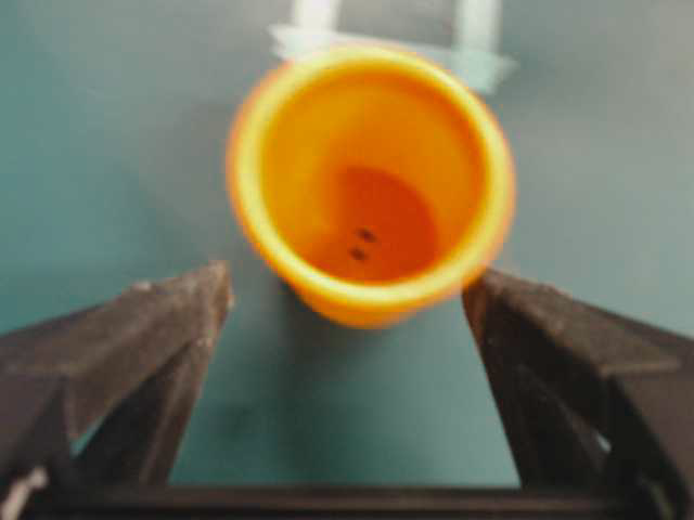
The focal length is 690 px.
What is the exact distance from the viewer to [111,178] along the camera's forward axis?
198 mm

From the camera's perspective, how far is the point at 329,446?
0.586ft

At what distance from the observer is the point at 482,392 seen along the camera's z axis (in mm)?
184

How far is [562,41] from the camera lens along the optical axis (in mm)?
217

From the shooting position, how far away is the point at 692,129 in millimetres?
210

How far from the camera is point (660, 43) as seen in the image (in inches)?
8.59

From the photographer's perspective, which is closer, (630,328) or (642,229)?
(630,328)

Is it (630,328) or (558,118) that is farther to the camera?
(558,118)

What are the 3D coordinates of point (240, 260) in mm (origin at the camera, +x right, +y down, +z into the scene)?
(-26, 1, 191)

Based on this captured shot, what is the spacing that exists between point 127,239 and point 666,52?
6.91 inches

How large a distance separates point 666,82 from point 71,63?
0.183 metres

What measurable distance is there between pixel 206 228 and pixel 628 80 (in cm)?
13.7

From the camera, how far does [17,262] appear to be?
189 millimetres

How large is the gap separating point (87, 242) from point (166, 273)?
0.96 inches

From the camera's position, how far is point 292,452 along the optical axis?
0.583ft

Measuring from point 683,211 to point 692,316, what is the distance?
0.032 m

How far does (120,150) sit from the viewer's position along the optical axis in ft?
0.658

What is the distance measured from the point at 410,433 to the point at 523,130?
96 mm

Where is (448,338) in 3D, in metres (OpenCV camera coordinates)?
(0.031, 0.023, 0.188)

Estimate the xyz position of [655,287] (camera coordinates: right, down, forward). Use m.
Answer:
(0.090, 0.009, 0.194)

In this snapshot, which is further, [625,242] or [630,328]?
[625,242]
